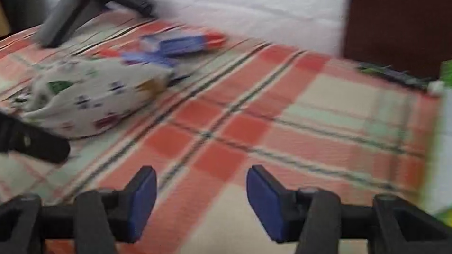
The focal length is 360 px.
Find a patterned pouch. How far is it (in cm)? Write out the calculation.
Pixel: (98, 93)
Edge pixels: (94, 58), (94, 135)
Size in the image = 135 - 58 = 77 px
Actual size ~ 6.5 cm
Depth = focal length * actual size / size in the image = 360 * 6.5 / 77 = 30.4 cm
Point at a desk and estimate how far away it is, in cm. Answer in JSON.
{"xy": [292, 107], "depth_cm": 32.7}
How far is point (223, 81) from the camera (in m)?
0.374
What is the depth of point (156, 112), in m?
0.323
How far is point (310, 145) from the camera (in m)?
0.274
